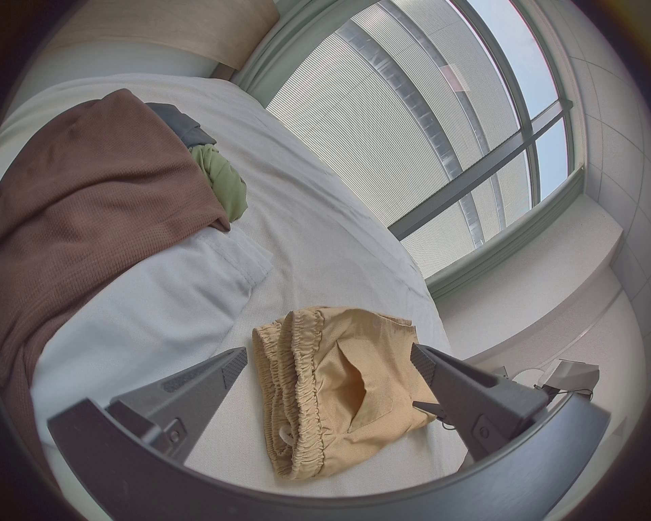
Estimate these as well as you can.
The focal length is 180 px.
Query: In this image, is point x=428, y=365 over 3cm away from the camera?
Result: yes
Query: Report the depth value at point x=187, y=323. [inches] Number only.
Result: 4.3
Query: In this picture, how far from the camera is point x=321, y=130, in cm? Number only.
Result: 94.9
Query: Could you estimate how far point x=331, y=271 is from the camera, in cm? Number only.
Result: 34.8
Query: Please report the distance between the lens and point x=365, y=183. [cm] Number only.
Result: 121.7
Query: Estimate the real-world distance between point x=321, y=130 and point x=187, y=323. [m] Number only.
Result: 1.208
